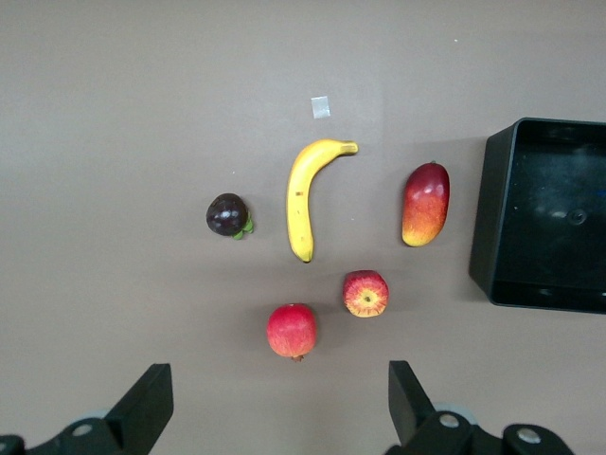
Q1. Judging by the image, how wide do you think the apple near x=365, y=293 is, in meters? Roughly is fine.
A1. About 0.06 m, judging by the image.

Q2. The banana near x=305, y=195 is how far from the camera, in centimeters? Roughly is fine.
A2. Roughly 53 cm from the viewpoint.

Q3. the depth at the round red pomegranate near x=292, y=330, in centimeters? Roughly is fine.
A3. Maybe 53 cm.

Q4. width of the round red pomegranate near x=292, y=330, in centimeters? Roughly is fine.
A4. My estimate is 7 cm.

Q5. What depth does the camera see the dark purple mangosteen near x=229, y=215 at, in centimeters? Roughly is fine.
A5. Approximately 52 cm.

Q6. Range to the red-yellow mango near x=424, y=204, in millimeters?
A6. Maybe 507 mm.

